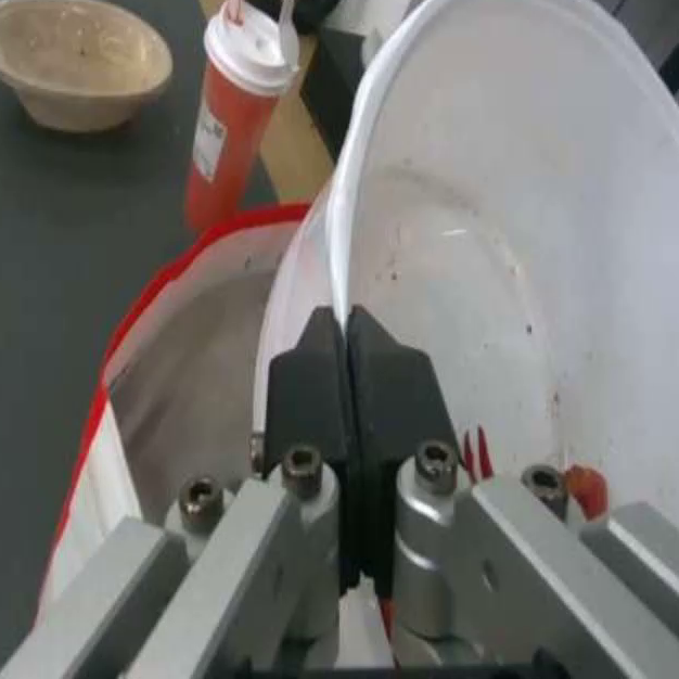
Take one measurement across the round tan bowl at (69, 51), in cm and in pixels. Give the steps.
Actual size: about 16.4 cm
Edge pixels: (19, 98), (118, 7)
Size in pixels = sqrt((118 - 19)^2 + (98 - 7)^2) = 134 px
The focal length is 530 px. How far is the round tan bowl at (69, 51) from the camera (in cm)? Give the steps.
Depth = focal length * actual size / size in pixels = 530 * 16.4 / 134 = 64.9 cm
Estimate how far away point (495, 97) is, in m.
0.218
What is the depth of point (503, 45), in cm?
20.6
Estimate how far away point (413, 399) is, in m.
0.106
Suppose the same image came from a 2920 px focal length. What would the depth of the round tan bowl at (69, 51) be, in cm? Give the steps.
Depth = focal length * actual size / size in pixels = 2920 * 16.4 / 134 = 357.4 cm
